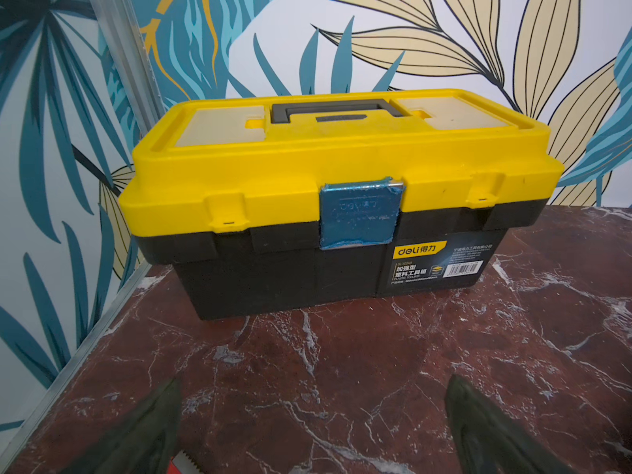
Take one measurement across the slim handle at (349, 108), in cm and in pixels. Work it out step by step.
True span ≈ 12.7 cm
Endpoints: (271, 114), (394, 106)
Apparent span = √((394 - 271)² + (114 - 106)²) = 123 px
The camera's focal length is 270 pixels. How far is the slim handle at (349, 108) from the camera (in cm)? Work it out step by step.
Distance from the camera = focal length × true span / apparent span = 270 × 12.7 / 123 = 27.9 cm
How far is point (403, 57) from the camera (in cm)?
37.4
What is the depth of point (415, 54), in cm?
37.1
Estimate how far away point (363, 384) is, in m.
0.25
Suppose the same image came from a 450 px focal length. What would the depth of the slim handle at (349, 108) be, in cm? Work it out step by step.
Distance from the camera = focal length × true span / apparent span = 450 × 12.7 / 123 = 46.5 cm
